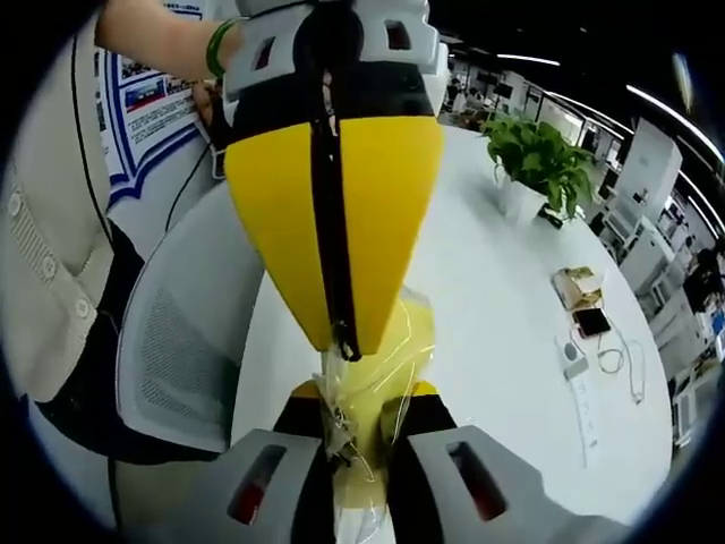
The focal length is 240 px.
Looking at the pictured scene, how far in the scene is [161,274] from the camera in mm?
246

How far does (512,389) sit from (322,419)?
0.365 m

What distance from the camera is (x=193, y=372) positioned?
24.8 cm

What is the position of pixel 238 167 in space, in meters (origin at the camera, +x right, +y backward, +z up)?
(-0.032, -0.051, 0.026)

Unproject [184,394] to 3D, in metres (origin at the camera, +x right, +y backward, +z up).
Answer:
(-0.229, -0.207, -0.161)

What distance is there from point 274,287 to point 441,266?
1.063 feet

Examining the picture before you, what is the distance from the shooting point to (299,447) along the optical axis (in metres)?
0.053

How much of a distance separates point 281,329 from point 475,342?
0.316m

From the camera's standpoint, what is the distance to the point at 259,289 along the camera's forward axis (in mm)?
400

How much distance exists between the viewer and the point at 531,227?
0.610m

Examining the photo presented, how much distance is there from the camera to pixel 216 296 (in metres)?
0.342

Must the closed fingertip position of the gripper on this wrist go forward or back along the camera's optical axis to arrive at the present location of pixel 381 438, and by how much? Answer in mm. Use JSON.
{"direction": "back", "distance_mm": 57}

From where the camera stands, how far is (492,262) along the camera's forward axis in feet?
1.592

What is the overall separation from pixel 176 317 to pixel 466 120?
5725mm

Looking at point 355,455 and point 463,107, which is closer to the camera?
point 355,455

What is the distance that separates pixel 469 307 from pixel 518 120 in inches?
21.28

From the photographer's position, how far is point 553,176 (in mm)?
434

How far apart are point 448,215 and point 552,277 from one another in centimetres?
32.8

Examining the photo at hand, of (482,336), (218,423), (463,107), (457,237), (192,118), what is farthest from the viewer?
(463,107)

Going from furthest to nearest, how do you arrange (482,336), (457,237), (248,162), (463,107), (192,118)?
(463,107), (192,118), (457,237), (482,336), (248,162)

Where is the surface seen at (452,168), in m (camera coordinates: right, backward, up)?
(0.351, -0.841, 0.397)

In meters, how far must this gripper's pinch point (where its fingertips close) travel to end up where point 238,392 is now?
0.271

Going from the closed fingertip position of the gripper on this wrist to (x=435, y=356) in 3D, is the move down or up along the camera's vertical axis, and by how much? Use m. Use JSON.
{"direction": "down", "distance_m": 0.079}

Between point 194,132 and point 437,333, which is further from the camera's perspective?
point 194,132

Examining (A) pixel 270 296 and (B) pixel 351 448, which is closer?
(B) pixel 351 448

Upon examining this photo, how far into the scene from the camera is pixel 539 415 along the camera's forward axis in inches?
9.94

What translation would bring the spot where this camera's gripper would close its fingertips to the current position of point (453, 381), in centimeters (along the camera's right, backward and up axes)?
(12.2, -18.0, -11.2)
